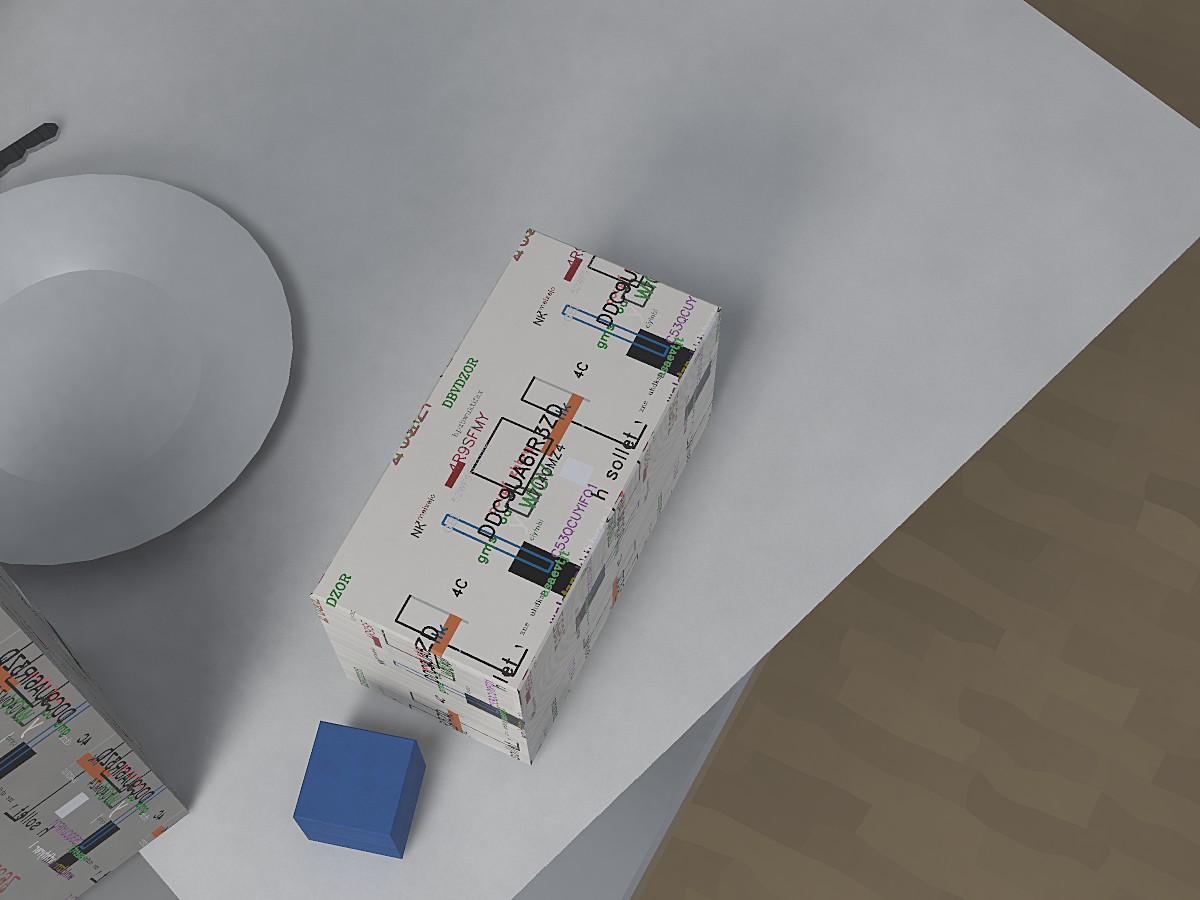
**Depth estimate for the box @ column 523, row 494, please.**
approximately 48.0 cm

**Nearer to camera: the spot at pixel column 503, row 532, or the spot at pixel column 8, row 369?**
the spot at pixel column 503, row 532

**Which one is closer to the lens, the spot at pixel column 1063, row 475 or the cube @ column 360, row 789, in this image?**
the cube @ column 360, row 789

